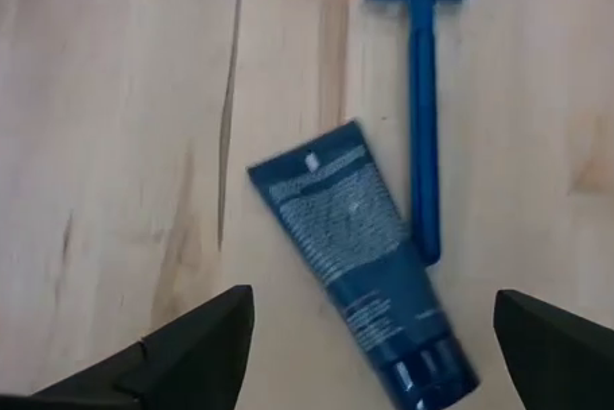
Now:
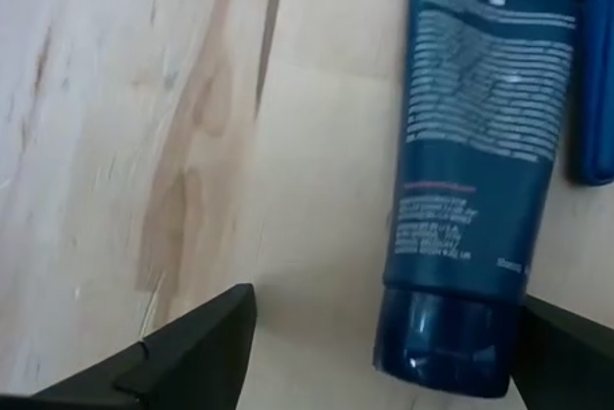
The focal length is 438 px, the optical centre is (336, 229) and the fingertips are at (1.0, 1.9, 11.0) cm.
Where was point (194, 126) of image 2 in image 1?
[178, 265]
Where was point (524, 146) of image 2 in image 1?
[388, 240]
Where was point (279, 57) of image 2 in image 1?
[230, 212]
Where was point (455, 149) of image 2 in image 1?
[353, 272]
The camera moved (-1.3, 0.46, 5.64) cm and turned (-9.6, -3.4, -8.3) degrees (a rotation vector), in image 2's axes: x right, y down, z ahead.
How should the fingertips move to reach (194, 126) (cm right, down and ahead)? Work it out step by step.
Match in image 1: (178, 265)
Lens distortion: small
Corrected for the turn = (178, 265) rotated by (9.6, 3.4, 8.3) degrees = (208, 171)
Disparity in y = 171 − 126 = 45 px
Pixels from centre = 171 − 229 = -58 px
Depth = (focal length × move down − pixels from centre × move ahead) / disparity = (438 × 0.46 − (-58) × 5.64) / 45 = (201.48 − (-327.12)) / 45 = 528.6 / 45 = 11.7 cm
Right of the camera = (x − centre x) × depth / focal length = (194 − 336) × 11.7 / 438 = -3.8 cm
Down from the camera = (y − centre y) × depth / focal length = (126 − 229) × 11.7 / 438 = -2.8 cm
Offset = (right, down, depth) − fingertips = (-3.8, -2.8, 11.7) − (1.0, 1.9, 11.0) = (-4.8, -4.7, 0.7) cm
Would closing now pinch that exact spot? no
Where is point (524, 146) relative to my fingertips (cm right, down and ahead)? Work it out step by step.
Match in image 1: (388, 240)
Lens distortion: small
Corrected for the turn = (388, 240) rotated by (9.6, 3.4, 8.3) degrees = (418, 176)
Disparity in x = 418 − 524 = -106 px
Pixels from centre = 418 − 336 = 82 px
Depth = (focal length × move right − pixels from centre × move ahead) / disparity = (438 × (-1.3) − 82 × 5.64) / (-106) = (-569.4 − 462.48) / (-106) = -1031.88 / (-106) = 9.7 cm
Right of the camera = (x − centre x) × depth / focal length = (524 − 336) × 9.7 / 438 = 4.2 cm
Down from the camera = (y − centre y) × depth / focal length = (146 − 229) × 9.7 / 438 = -1.8 cm
Offset = (right, down, depth) − fingertips = (4.2, -1.8, 9.7) − (1.0, 1.9, 11.0) = (3.2, -3.7, -1.3) cm
Would closing now pinch that exact spot? no
